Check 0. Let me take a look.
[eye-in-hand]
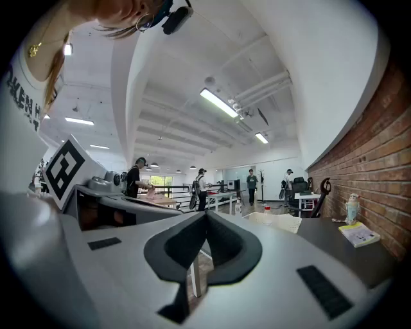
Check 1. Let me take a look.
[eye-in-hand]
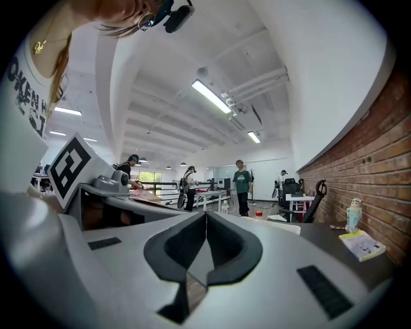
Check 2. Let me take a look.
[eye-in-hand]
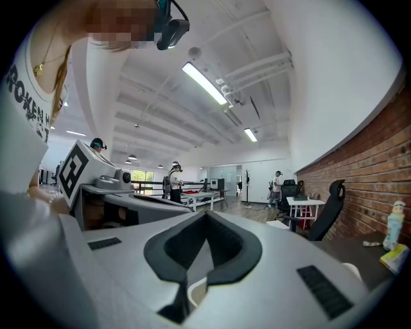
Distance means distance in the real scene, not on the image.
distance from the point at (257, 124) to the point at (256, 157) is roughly 6.5 ft
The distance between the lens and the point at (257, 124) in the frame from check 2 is 10.6 ft.
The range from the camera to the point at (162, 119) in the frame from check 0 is 11.9 ft.
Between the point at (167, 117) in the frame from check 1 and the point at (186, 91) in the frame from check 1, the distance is 5.8 ft.
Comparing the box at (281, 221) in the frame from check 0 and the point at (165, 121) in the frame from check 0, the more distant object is the point at (165, 121) in the frame from check 0.
